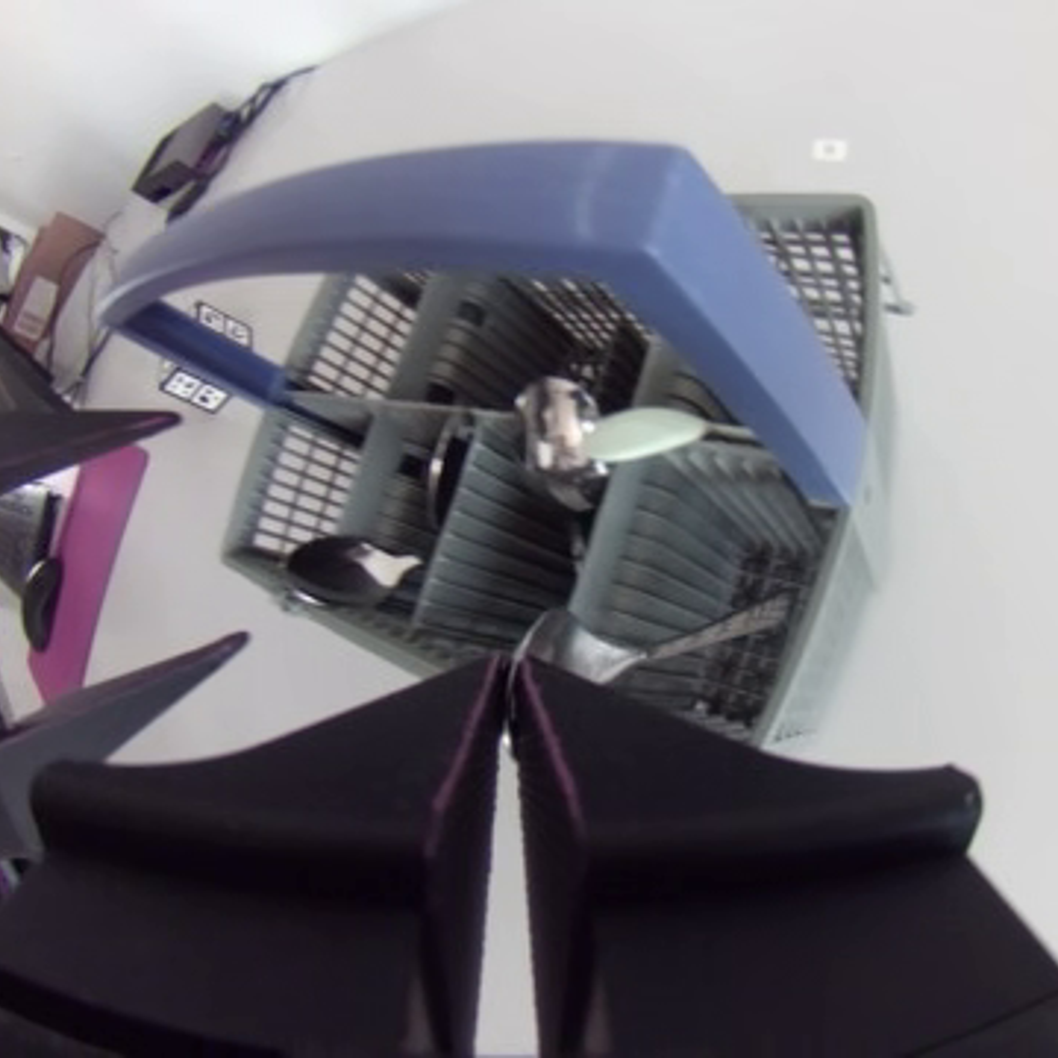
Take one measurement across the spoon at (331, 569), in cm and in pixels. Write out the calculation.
True span ≈ 4.0 cm
Edge pixels: (286, 565), (403, 576)
Span in pixels = √((403 - 286)² + (576 - 565)²) = 118 px
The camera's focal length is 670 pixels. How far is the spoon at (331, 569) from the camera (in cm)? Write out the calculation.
Distance = focal length · true span / span in pixels = 670 · 4.0 / 118 = 22.7 cm
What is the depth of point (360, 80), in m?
0.627
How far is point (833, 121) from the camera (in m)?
0.284
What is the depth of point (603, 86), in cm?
39.1
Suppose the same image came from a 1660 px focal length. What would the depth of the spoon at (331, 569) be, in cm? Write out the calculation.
Distance = focal length · true span / span in pixels = 1660 · 4.0 / 118 = 56.3 cm
